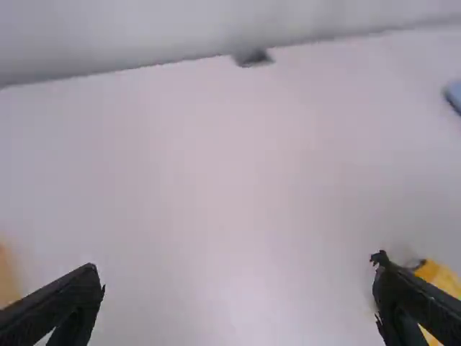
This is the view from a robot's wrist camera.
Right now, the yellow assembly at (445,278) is 296 millimeters from the gripper tips.
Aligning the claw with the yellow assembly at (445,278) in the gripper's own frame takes 214 millimeters right and 148 millimeters down.
